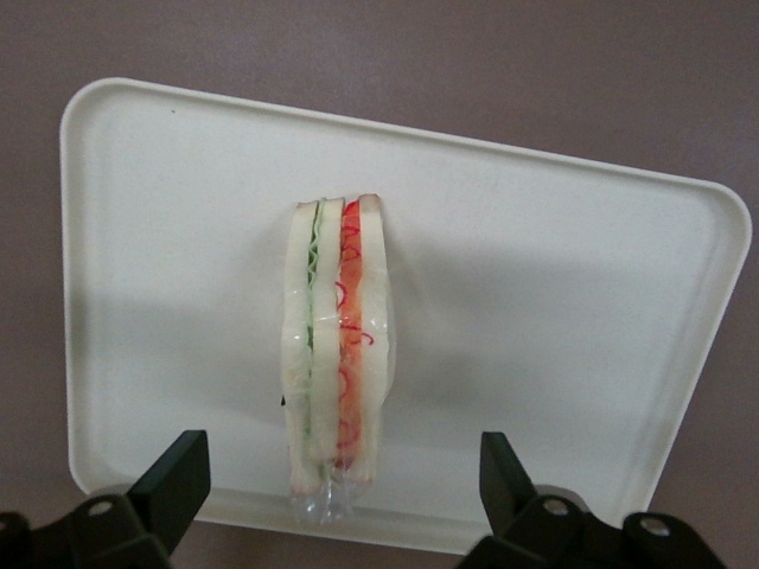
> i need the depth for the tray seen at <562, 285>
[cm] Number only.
27.3
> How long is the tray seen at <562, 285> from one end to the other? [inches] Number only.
15.3
